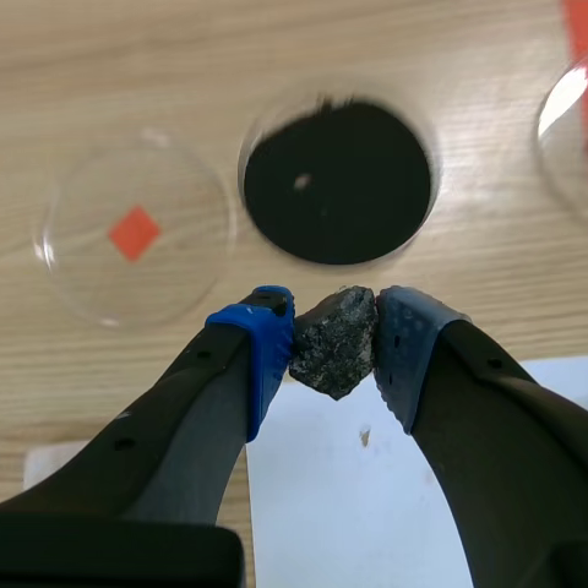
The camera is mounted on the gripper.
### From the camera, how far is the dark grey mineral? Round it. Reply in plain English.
Measured from the camera, the dark grey mineral is 14 cm away.

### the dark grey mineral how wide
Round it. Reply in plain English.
The dark grey mineral measures 2 cm across.

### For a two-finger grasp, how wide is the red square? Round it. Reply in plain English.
The real width of the red square is roughly 2 cm.

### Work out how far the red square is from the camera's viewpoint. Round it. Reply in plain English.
From the look of it, the red square is 22 cm from the camera.

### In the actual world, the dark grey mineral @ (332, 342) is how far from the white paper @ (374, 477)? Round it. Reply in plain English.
The dark grey mineral and the white paper are 9 cm apart.

